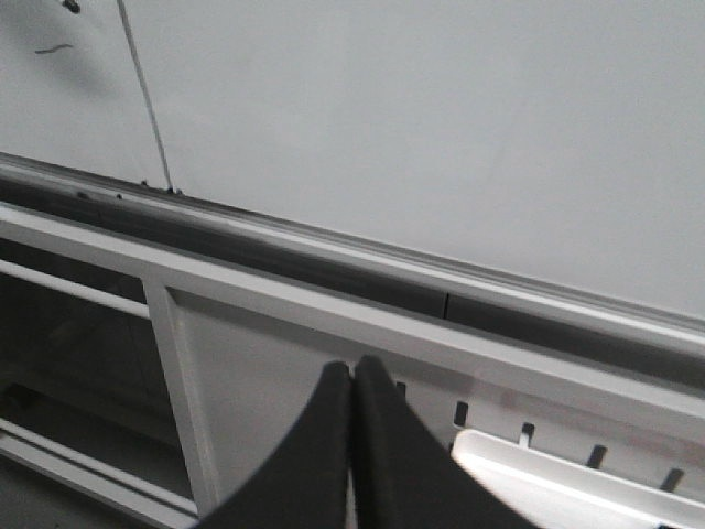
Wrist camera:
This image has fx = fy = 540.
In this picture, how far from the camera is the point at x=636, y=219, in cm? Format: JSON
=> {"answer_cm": 23.0}
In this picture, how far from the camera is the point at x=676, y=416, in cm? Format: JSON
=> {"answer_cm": 27.1}
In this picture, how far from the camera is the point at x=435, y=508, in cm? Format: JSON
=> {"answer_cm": 6.4}
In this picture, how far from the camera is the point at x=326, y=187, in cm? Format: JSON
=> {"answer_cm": 28.1}
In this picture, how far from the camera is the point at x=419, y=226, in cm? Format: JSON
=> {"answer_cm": 27.3}
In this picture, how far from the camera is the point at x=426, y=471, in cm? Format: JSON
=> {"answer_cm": 7.3}
